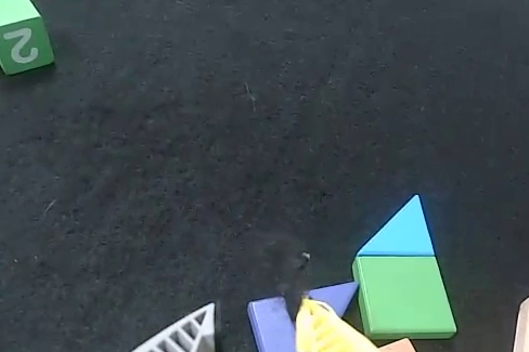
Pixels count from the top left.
- Tap the green square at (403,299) on its side farthest from the green cube at (11,21). Does it scoot right or left as the camera sees it?
- Left.
- Suppose an object were set at the exact midpoint of the green square and the green cube at (11,21). Would it show up left of the green square in the image?
- Yes.
- A caption banner slides in from one edge of the photo. From which edge, bottom or top, must it come to cover the green square before the green cube at (11,21)?
- Bottom.
